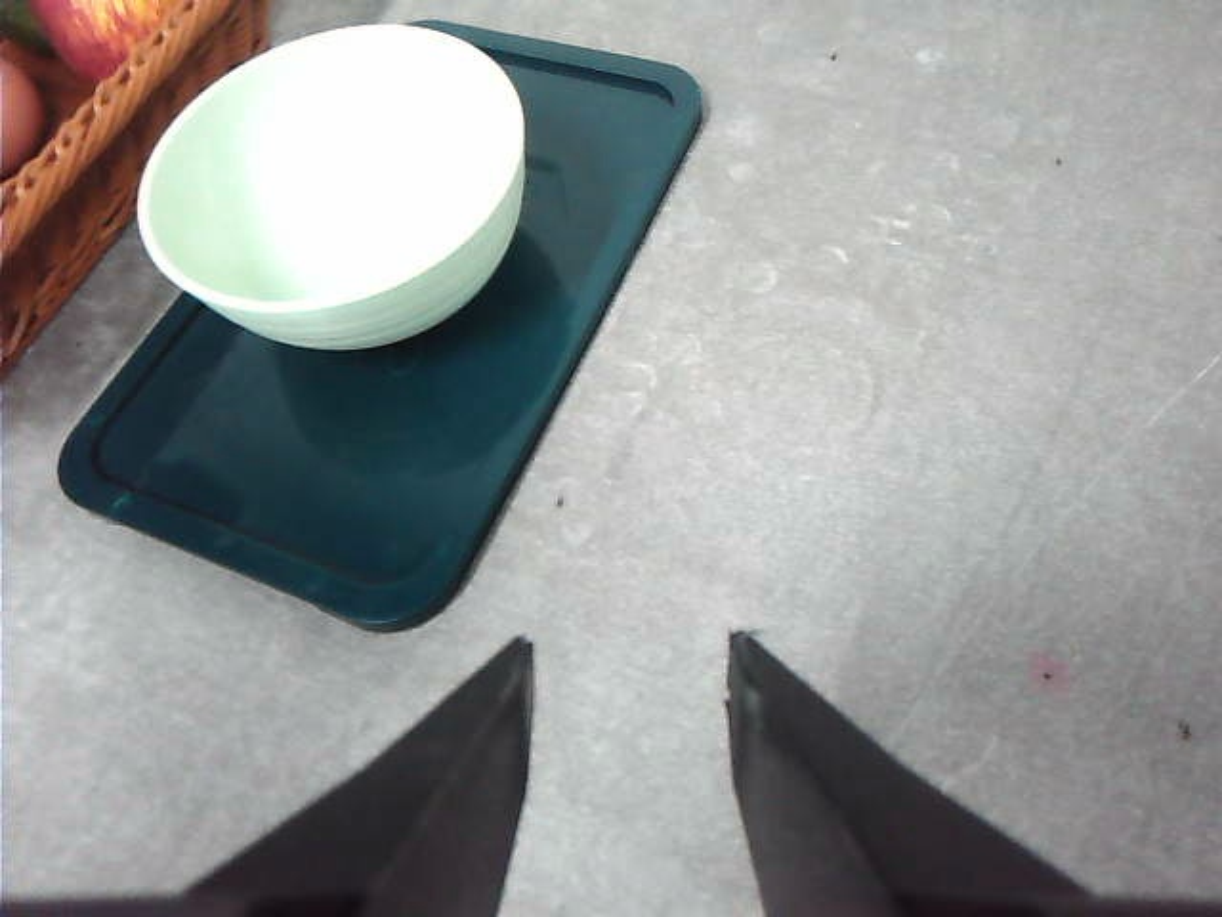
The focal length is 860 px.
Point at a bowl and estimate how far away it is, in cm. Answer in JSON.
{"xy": [329, 199], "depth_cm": 34.4}
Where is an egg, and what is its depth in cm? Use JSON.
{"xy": [23, 115], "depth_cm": 38.4}
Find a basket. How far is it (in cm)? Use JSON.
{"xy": [69, 201], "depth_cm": 33.1}
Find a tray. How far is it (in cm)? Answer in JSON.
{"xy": [346, 478], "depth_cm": 30.1}
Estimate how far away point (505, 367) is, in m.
0.316
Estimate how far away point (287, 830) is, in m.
0.076
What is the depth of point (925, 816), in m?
0.077
